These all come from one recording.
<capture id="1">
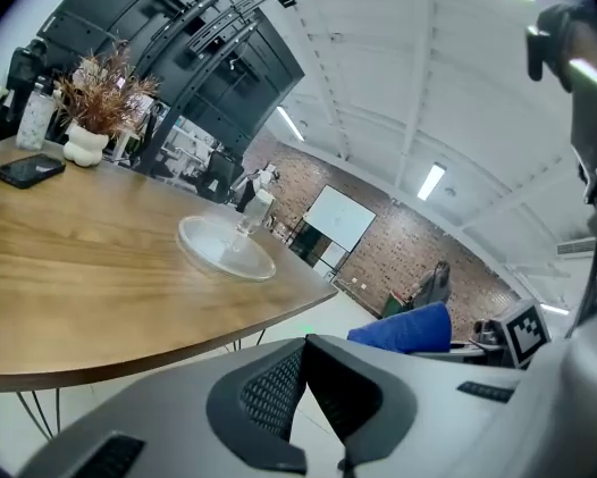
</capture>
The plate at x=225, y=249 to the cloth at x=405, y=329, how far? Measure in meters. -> Looks like 0.375 m.
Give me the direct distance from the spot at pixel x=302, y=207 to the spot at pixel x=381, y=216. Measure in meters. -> About 1.869 m.
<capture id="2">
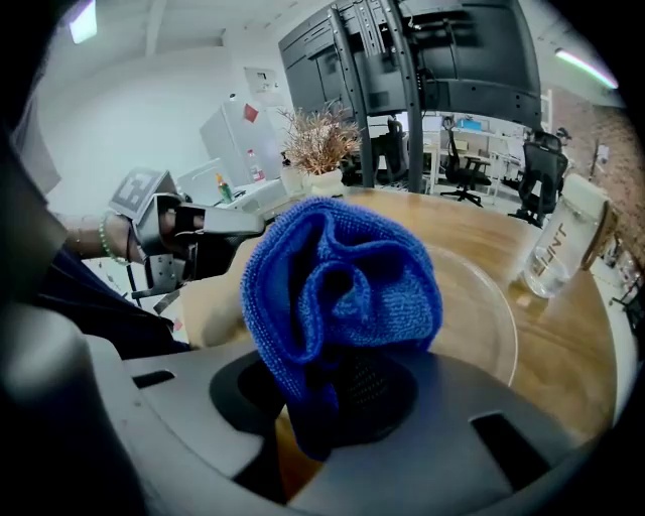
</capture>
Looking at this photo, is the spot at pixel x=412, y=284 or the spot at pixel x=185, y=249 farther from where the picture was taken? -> It's the spot at pixel x=185, y=249.
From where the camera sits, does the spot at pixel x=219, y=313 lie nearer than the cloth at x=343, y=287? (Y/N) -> N.
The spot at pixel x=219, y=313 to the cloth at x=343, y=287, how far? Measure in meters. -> 0.239 m
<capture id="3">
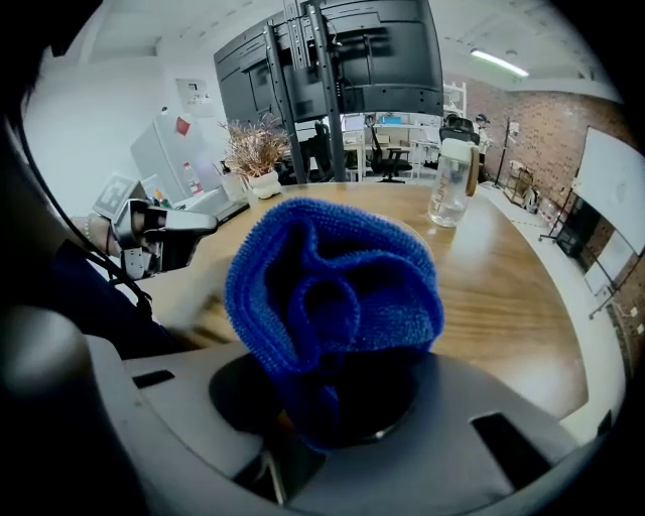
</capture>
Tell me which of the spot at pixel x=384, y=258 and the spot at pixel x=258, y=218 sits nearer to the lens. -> It looks like the spot at pixel x=384, y=258 is nearer.
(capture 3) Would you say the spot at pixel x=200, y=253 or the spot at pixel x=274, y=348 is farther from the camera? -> The spot at pixel x=200, y=253.
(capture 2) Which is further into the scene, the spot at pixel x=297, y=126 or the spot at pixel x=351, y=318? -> Farther: the spot at pixel x=297, y=126
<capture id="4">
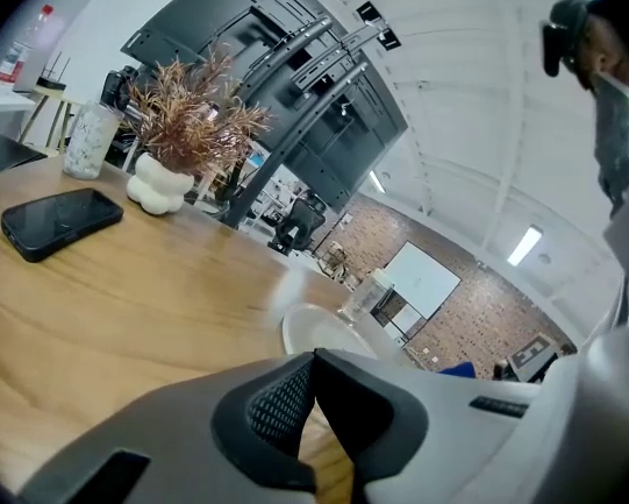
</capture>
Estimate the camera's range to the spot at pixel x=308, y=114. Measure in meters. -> Approximately 0.515 m.
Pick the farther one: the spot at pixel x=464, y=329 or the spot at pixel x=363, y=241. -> the spot at pixel x=363, y=241
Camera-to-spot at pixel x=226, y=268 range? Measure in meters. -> Around 0.280 m.
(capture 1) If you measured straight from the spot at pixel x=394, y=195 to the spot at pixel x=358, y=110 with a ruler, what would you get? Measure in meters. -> My estimate is 1.984 m.
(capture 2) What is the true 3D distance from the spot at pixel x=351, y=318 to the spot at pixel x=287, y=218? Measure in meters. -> About 0.055 m.
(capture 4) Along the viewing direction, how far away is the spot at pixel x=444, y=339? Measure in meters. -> Estimated at 2.565 m.
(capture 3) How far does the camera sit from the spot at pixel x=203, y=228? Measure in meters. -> The depth is 0.188 m.
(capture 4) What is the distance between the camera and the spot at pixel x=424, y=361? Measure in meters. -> 2.580 m.
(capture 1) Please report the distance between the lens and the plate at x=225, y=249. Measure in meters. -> It's 0.376 m away.
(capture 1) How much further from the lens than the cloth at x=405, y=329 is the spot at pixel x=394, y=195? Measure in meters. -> The spot at pixel x=394, y=195 is farther by 3.364 m.
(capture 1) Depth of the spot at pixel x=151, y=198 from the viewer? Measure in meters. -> 0.366 m.
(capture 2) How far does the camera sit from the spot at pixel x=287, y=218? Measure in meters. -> It's about 0.066 m away.
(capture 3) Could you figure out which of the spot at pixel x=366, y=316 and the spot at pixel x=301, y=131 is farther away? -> The spot at pixel x=301, y=131 is deeper.
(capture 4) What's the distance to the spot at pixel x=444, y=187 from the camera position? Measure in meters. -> I'd say 2.691 m.
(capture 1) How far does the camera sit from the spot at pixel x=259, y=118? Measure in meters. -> It's 0.893 m away.
